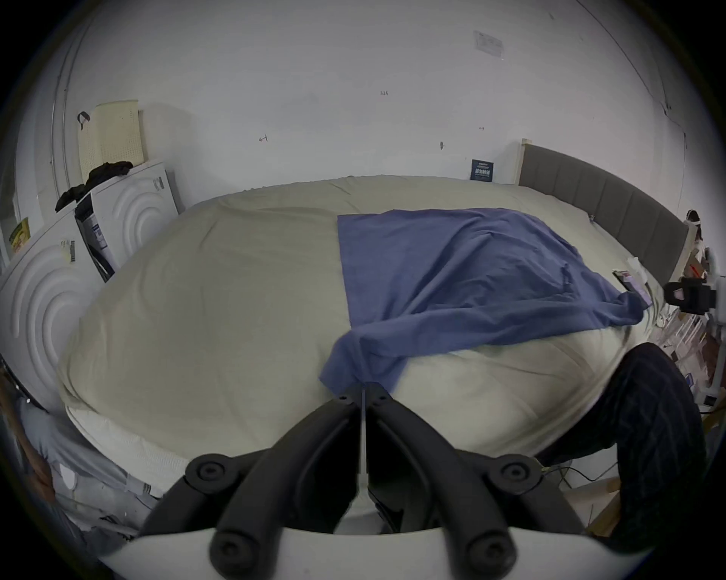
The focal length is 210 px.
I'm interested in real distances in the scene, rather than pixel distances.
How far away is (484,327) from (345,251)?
263mm

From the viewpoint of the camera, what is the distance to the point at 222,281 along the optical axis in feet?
1.09

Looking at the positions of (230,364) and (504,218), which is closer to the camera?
(230,364)

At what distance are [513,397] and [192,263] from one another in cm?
61.4

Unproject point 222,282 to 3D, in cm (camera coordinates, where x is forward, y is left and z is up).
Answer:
(33.1, 25.0, 1.4)

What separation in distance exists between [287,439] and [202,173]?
144.8 centimetres

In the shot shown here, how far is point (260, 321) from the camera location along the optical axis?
0.27 m

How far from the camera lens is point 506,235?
407mm

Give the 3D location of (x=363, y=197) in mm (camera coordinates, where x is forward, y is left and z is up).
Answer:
(654, 0, 303)

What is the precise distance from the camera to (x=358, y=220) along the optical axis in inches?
18.99

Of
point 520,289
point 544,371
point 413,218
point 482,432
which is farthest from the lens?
point 413,218

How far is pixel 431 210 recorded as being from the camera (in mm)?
520

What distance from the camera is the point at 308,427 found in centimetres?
6.9

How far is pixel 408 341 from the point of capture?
211 millimetres

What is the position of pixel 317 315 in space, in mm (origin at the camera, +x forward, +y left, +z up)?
(272, 59, -32)

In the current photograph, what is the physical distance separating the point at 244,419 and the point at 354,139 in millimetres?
1215

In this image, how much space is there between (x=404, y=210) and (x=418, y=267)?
25.2 cm

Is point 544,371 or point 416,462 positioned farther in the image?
point 544,371

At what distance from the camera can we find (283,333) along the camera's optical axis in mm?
252

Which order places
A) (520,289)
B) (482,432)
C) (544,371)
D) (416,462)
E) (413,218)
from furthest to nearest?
1. (413,218)
2. (520,289)
3. (544,371)
4. (482,432)
5. (416,462)

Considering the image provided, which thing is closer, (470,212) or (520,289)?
(520,289)

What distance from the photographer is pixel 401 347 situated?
20.9 centimetres

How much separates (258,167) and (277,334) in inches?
44.25
